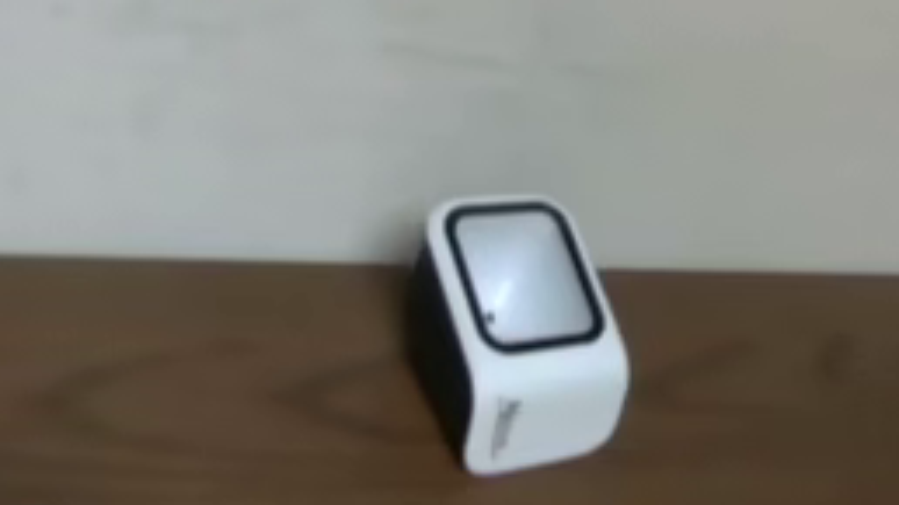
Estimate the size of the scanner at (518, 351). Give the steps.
Physical size ≈ 14.0 cm
Endpoints: (463, 200), (558, 462)
Apparent size = √((558 - 463)² + (462 - 200)²) = 279 px
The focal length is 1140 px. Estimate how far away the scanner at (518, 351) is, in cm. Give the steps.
Depth = focal length · physical size / apparent size = 1140 · 14.0 / 279 = 57.2 cm
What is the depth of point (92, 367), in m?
0.529
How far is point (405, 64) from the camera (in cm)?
58.5
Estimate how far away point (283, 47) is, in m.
0.554
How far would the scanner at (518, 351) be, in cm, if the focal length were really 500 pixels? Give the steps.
Depth = focal length · physical size / apparent size = 500 · 14.0 / 279 = 25.1 cm
